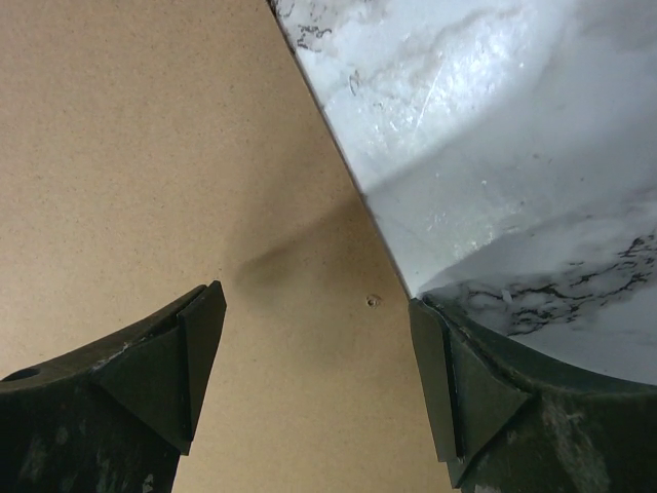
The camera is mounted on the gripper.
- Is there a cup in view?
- No, there is no cup in view.
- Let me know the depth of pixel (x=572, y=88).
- 8.6 cm.
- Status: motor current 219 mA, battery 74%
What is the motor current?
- The motor current is 219 mA.
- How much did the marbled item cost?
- Can't tell from the photo.
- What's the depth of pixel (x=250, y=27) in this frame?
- 13.1 cm.
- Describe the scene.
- Two dark gripper fingers reach in from the bottom corners over a tan, finely speckled surface. On the right is a glossy white item with grey and black marble-like veining and a straight edge. Soft shadows fall across both.
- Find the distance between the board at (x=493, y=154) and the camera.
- 10.5 cm.
